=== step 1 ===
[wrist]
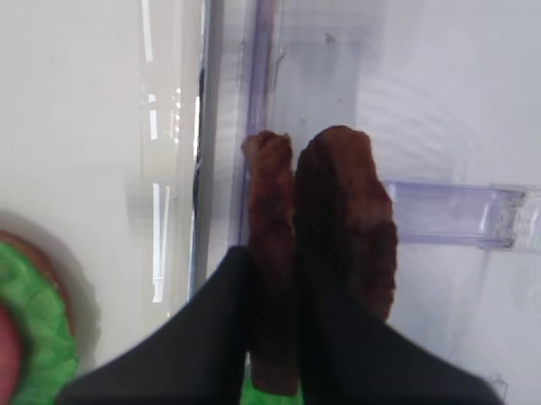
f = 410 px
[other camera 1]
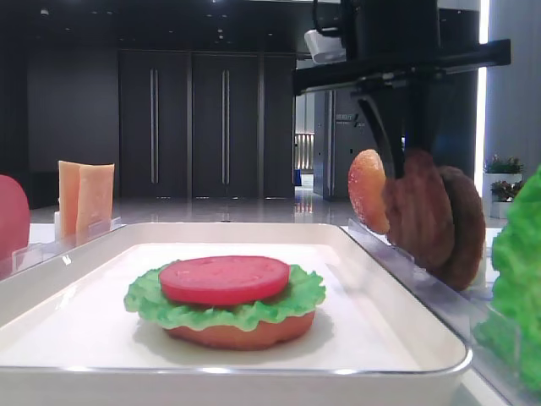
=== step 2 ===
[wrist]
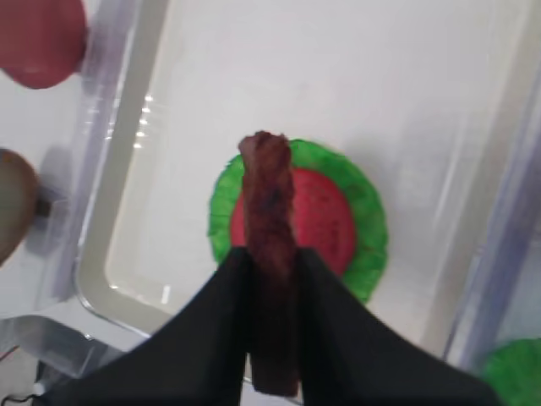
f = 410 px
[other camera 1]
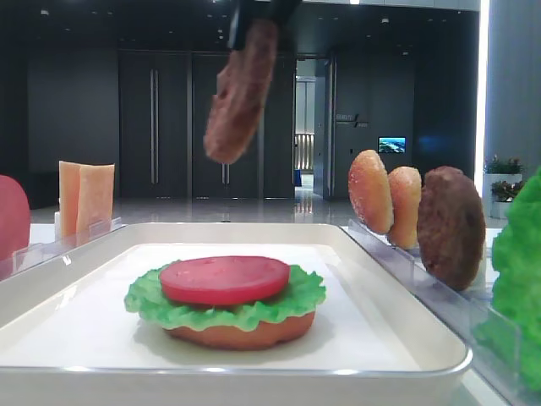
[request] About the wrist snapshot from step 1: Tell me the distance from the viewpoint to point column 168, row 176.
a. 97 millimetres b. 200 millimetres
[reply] b
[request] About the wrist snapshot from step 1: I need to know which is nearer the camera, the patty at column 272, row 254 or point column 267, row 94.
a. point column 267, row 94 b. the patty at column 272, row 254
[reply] b
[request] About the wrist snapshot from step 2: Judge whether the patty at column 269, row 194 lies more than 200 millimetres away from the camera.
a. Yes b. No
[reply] b
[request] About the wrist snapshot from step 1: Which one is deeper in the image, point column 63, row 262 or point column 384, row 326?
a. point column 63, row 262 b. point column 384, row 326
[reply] a
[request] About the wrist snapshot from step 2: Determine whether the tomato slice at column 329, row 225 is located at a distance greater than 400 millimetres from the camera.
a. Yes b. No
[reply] b
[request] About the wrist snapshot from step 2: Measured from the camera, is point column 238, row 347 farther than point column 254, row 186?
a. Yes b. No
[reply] b
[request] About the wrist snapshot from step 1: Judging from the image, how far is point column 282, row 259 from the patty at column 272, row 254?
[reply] 3 millimetres
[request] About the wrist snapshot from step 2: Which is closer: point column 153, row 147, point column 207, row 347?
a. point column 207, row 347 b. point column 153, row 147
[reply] a
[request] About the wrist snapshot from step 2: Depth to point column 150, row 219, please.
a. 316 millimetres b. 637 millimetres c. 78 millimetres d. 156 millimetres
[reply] a
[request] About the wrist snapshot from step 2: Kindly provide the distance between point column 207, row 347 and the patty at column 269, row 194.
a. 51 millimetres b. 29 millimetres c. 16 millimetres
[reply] a
